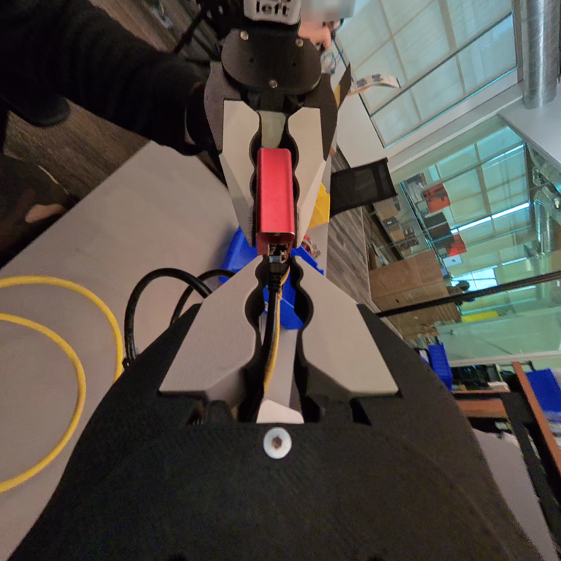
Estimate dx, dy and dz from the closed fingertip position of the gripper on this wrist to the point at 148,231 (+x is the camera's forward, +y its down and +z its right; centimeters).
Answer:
(29.5, -7.9, -25.1)

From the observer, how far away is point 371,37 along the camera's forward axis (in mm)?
3648

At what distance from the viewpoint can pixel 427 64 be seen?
12.394 ft

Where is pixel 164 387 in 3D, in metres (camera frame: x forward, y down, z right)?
(0.064, 0.029, -0.031)

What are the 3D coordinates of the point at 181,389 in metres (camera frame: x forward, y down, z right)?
(0.063, 0.029, -0.027)

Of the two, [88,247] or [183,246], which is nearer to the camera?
[88,247]

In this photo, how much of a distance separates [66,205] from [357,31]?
203.15 inches

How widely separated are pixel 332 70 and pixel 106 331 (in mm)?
3276

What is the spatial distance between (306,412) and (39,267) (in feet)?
1.954

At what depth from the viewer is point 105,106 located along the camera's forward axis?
266 mm

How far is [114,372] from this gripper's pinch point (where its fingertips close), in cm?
33.8

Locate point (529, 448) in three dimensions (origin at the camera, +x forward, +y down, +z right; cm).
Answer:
(112.5, 80.5, 119.1)

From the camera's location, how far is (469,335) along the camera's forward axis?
13.704 ft

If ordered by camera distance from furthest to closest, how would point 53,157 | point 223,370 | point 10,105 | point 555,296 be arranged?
point 555,296
point 53,157
point 10,105
point 223,370

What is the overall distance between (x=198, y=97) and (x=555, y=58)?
17.204 ft

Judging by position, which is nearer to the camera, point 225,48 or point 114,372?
point 225,48

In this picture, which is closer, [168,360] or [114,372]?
[168,360]

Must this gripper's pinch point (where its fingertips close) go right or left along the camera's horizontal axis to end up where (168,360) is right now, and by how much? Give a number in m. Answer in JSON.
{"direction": "left", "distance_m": 0.034}

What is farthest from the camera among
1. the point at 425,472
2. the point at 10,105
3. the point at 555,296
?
the point at 555,296

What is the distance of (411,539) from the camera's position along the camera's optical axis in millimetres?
38

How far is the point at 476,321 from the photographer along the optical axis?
4266 millimetres

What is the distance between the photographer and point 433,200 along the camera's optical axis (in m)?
4.888

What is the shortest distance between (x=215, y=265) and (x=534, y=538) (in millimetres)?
774

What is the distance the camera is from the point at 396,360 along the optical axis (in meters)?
0.072

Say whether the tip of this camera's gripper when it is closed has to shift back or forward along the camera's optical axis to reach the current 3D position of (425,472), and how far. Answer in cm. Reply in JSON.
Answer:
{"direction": "back", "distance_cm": 10.7}

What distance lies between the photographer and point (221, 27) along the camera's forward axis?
1.643 metres

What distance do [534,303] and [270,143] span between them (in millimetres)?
5656
